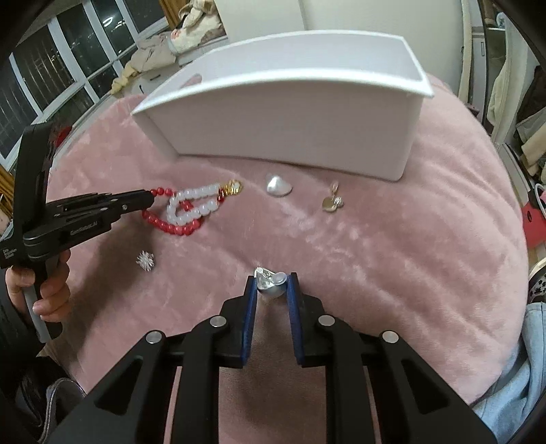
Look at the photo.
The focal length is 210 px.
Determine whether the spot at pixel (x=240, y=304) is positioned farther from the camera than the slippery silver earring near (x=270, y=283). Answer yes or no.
No
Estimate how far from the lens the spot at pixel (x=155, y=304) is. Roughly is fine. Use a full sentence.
Looking through the camera, the spot at pixel (x=155, y=304) is about 16cm away.
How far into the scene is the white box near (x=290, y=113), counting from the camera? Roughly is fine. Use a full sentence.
The image puts the white box near (x=290, y=113) at a depth of 14cm.
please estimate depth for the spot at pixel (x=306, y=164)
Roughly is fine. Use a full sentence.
Looking through the camera, the spot at pixel (x=306, y=164) is about 19cm away.
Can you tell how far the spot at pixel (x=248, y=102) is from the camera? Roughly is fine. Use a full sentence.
By my estimate, the spot at pixel (x=248, y=102) is 14cm from the camera.
